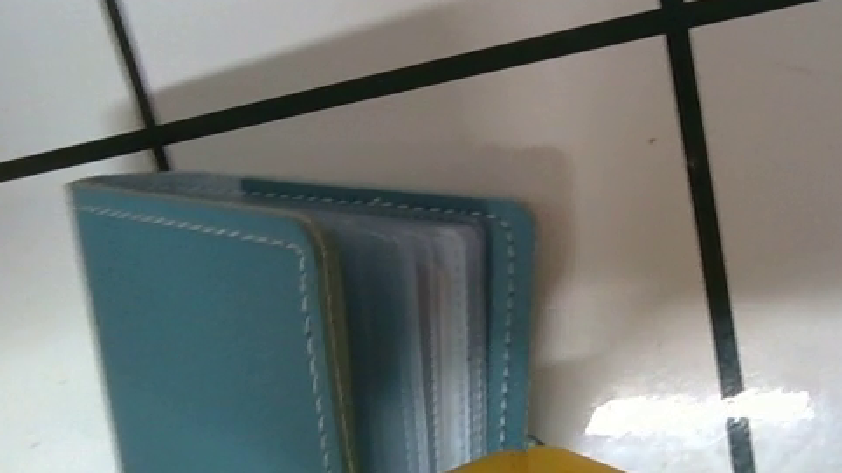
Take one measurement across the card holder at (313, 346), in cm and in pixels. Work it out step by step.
Real size ≈ 7.7 cm
Edge pixels: (112, 414), (528, 339)
Size in pixels = √((528 − 112)² + (414 − 339)²) = 423 px
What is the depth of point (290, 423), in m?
0.101
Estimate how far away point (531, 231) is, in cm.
12.0
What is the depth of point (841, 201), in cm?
10.9
